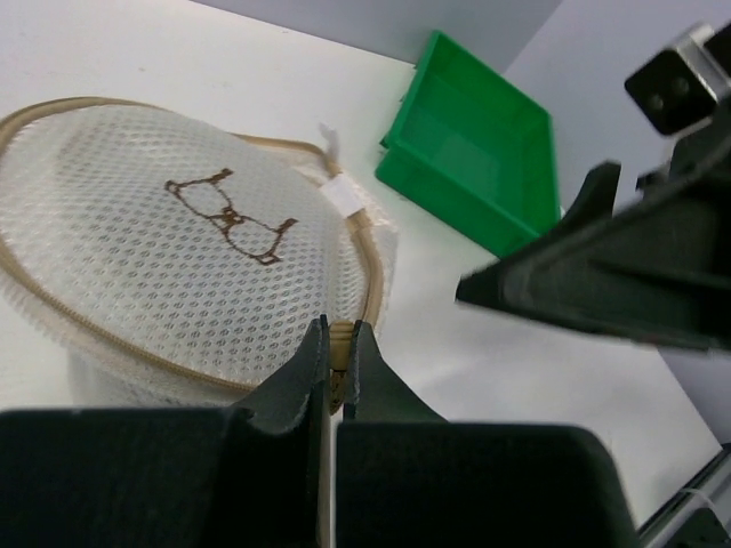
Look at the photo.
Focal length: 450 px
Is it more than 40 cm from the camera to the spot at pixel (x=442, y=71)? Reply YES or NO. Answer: YES
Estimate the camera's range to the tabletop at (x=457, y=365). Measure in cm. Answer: 42.3 cm
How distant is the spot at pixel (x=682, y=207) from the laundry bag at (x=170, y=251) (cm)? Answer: 18.8 cm
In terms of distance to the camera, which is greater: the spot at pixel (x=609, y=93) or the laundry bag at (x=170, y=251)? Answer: the spot at pixel (x=609, y=93)
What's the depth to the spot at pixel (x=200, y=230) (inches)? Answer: 6.5 in
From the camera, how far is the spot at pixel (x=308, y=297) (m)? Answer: 0.165 m
